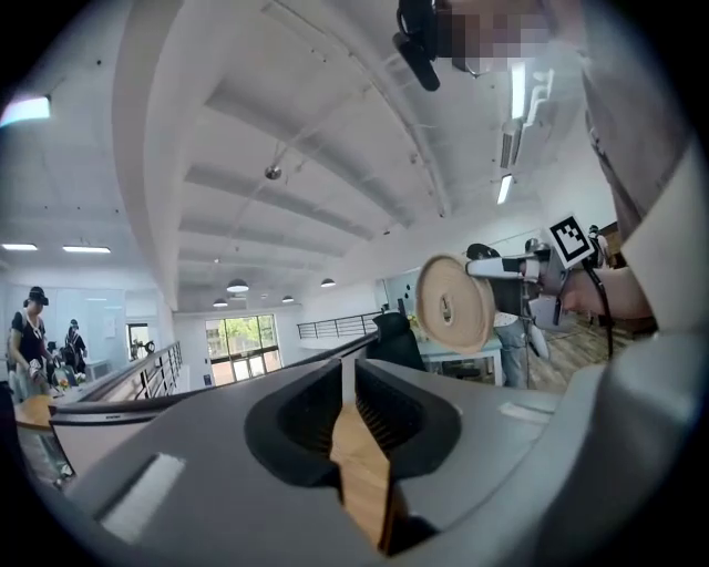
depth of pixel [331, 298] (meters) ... 7.028
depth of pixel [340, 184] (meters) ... 3.212
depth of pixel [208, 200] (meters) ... 2.525
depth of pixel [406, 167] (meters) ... 2.890
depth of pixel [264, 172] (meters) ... 2.415
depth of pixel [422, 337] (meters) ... 1.598
